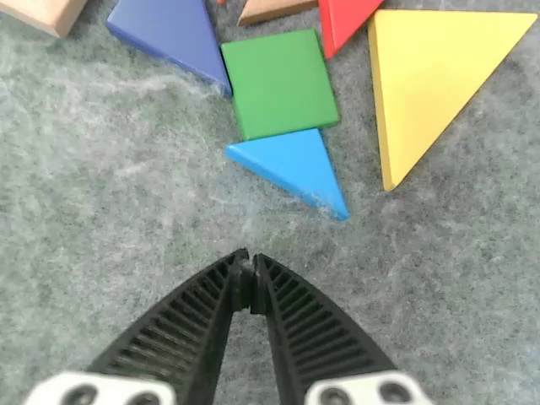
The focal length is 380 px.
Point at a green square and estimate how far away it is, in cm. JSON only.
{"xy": [281, 81], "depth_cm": 13.2}
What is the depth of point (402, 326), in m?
0.138
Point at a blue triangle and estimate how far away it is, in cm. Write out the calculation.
Location: (294, 167)
Endpoints: (283, 188), (316, 129)
Apparent size = √((316 - 283)² + (188 - 129)²) = 68 px
Actual size ≈ 2.3 cm
Distance = focal length · actual size / apparent size = 380 · 2.3 / 68 = 12.9 cm
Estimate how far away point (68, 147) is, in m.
0.128
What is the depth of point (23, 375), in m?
0.120
